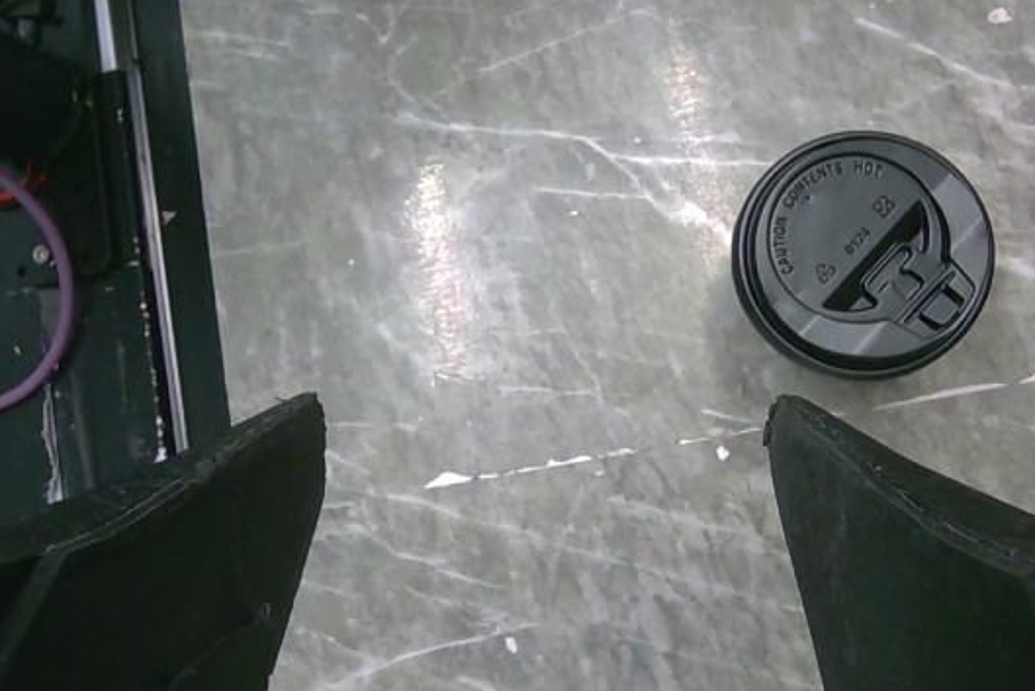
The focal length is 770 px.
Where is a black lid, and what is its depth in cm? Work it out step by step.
Pixel: (861, 237)
Endpoints: (734, 255), (992, 255)
Apparent span = 992 - 734 = 258 px
Actual span ≈ 8.5 cm
Depth = focal length · actual span / apparent span = 770 · 8.5 / 258 = 25.4 cm
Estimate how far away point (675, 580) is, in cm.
37.8
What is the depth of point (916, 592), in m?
0.086
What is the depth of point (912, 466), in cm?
10.5
